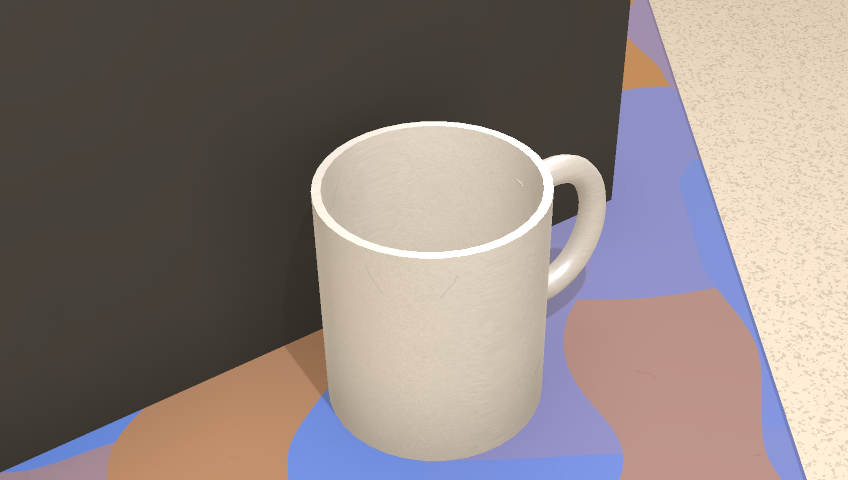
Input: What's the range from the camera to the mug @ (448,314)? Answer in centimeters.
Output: 35.5 cm from the camera.
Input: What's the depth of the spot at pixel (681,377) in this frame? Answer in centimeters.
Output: Depth: 42.4 cm.
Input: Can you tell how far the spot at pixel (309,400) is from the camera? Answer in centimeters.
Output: It's about 41.7 cm away.
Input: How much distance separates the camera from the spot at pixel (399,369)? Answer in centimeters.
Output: 37.1 cm.
